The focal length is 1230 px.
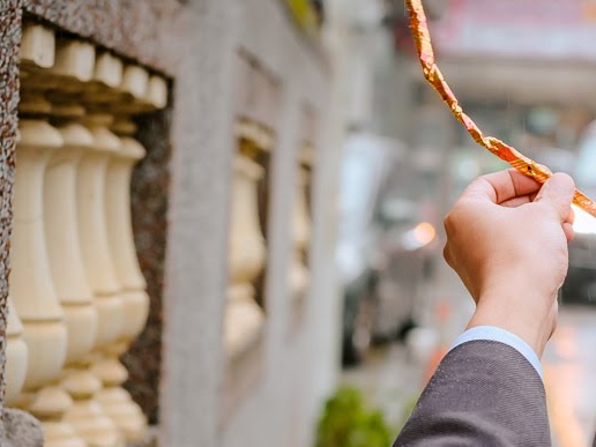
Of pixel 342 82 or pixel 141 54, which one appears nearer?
pixel 141 54

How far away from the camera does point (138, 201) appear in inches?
98.1

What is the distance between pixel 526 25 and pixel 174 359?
26.5 metres

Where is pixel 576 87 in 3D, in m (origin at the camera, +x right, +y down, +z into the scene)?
(6.85, -3.35, 30.00)

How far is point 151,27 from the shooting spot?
2.23 meters

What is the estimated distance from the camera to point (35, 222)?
194cm

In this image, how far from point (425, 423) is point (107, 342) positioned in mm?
1221

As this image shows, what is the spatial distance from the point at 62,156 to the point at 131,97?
20cm

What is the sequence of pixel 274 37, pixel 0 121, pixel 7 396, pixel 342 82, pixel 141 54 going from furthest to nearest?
pixel 342 82, pixel 274 37, pixel 141 54, pixel 7 396, pixel 0 121

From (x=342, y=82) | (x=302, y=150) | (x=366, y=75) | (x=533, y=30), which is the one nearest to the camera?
(x=302, y=150)

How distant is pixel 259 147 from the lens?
13.8 ft

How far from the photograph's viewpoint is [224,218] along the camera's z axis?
315 centimetres

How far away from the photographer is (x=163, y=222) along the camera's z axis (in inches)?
97.6

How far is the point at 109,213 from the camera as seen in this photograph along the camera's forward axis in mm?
2403

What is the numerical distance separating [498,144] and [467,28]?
89.3 ft

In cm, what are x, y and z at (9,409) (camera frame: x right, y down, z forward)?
(-41, 27, 178)

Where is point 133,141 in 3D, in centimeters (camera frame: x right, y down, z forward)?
(-32, -16, 246)

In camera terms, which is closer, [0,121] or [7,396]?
[0,121]

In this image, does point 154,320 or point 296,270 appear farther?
point 296,270

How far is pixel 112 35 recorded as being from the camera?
1.96 meters

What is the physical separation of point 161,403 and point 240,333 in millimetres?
1261

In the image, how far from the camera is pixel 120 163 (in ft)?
7.89

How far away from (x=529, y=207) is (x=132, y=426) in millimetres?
1273
